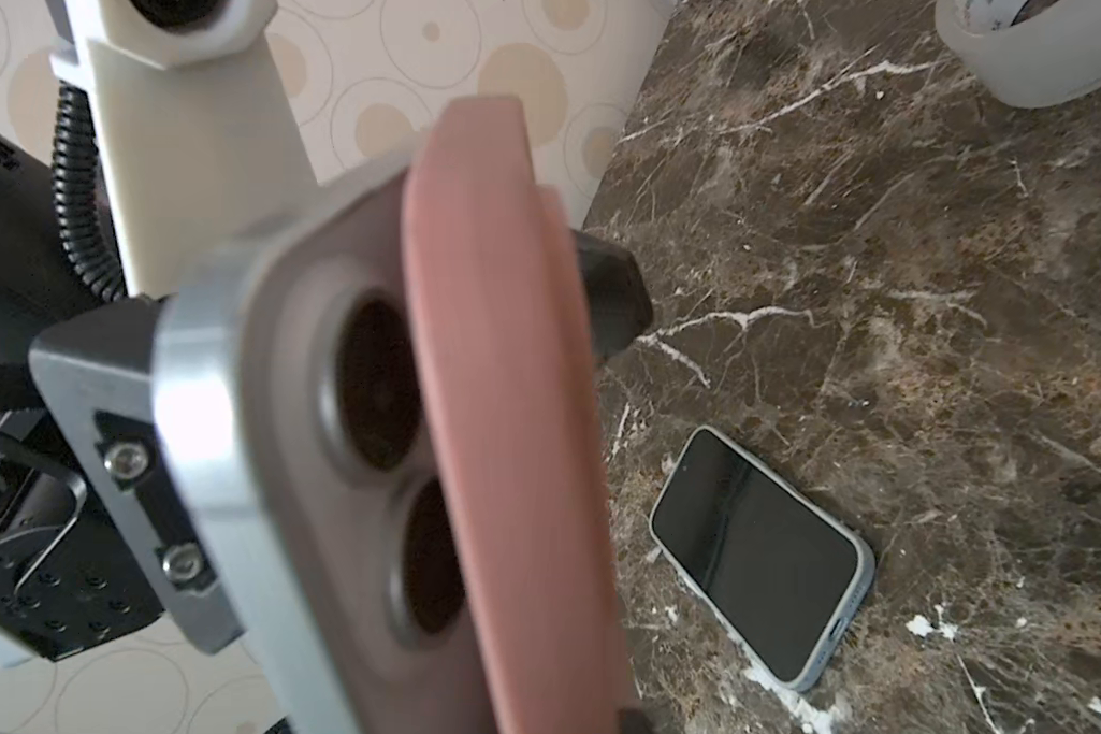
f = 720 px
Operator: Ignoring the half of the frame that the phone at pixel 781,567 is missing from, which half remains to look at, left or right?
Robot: Right
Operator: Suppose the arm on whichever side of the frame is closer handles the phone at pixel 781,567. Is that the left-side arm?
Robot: No
